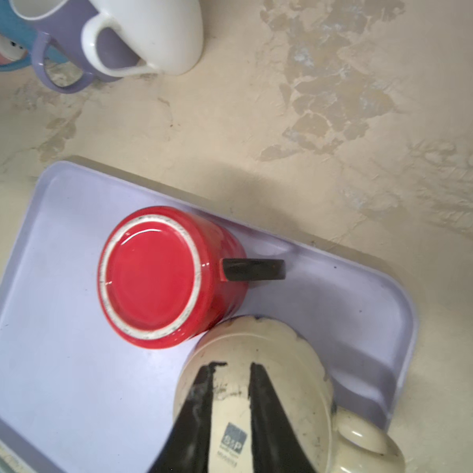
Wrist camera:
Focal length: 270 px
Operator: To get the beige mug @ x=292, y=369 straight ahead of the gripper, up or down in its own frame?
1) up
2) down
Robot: 2)
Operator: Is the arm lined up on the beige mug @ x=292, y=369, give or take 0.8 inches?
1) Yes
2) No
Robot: 2)
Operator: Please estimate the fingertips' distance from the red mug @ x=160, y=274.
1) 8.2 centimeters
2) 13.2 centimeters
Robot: 1)
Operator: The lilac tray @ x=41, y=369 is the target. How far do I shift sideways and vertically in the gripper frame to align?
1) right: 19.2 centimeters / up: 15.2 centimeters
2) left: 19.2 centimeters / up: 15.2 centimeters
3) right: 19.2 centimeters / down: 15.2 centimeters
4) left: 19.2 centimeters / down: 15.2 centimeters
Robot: 4)
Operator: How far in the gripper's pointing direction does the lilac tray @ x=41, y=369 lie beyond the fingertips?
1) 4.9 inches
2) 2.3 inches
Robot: 1)
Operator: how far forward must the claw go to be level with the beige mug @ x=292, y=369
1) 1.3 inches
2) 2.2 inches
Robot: 1)
